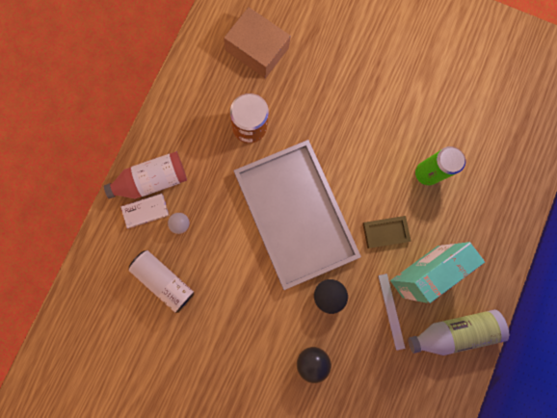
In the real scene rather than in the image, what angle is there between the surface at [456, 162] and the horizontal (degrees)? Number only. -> 0
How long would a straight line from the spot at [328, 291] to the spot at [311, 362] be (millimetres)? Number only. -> 134
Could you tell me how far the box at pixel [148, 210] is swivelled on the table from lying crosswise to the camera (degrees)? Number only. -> 19
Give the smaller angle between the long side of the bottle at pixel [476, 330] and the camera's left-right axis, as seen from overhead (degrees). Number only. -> 13
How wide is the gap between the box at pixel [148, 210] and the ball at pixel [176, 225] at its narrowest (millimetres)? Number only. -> 8
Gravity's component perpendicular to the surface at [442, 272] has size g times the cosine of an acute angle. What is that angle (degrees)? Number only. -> 0
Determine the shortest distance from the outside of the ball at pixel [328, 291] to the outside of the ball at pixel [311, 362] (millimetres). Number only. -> 67
